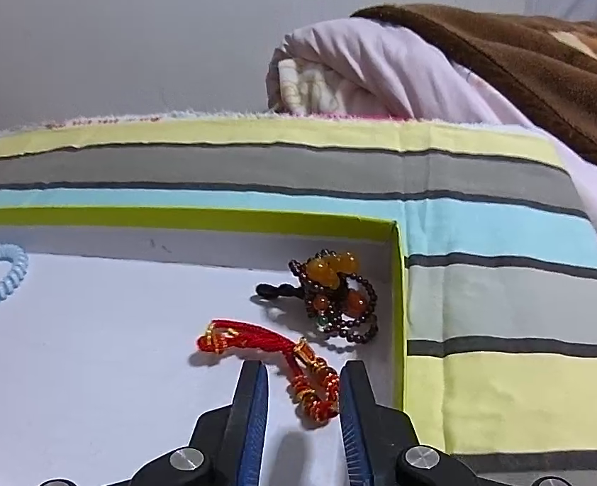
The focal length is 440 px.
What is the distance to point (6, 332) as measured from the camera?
18.8cm

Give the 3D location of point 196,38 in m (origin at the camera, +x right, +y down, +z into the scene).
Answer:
(-0.291, -0.586, 1.126)

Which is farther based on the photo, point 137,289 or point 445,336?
point 137,289

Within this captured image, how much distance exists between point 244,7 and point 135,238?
3.693 feet

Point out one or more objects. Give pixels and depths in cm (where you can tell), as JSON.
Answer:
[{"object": "striped cloth", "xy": [516, 393], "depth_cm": 14.7}, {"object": "red cord bracelet", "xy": [302, 383]}, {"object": "bead bracelet", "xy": [339, 297]}]

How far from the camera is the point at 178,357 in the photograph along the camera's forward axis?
0.575 ft

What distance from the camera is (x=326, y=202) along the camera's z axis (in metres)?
0.252

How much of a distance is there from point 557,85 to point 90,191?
1.625 feet

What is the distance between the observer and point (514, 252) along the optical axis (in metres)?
0.205

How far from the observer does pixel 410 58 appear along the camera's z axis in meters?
0.456

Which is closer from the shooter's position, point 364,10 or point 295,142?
point 295,142

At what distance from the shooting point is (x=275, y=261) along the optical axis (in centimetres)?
20.5

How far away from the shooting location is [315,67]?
1.867 feet

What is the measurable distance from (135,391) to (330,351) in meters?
0.082

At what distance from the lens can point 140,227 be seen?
211mm

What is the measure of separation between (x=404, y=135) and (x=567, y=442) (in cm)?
23.1

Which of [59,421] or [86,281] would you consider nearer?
[59,421]

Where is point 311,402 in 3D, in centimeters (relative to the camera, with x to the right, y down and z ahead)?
(0.5, 5.8, 15.2)
